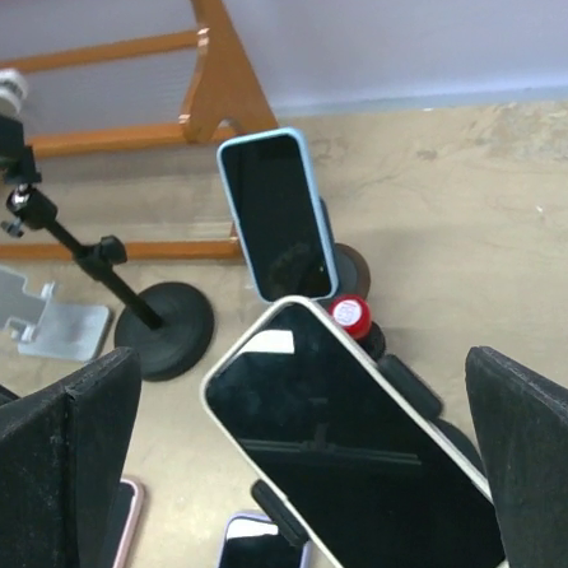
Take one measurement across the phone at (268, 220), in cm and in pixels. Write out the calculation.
Real size ≈ 8.0 cm
Endpoints: (236, 230), (323, 205)
Apparent size = √((323 − 236)² + (230 − 205)²) = 91 px
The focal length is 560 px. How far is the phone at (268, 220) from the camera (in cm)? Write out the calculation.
Distance from the camera = focal length × real size / apparent size = 560 × 8.0 / 91 = 49.2 cm
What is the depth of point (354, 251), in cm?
56.6
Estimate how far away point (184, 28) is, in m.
0.579
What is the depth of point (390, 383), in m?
0.241
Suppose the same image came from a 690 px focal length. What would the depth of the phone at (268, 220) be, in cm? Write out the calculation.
Distance from the camera = focal length × real size / apparent size = 690 × 8.0 / 91 = 60.7 cm
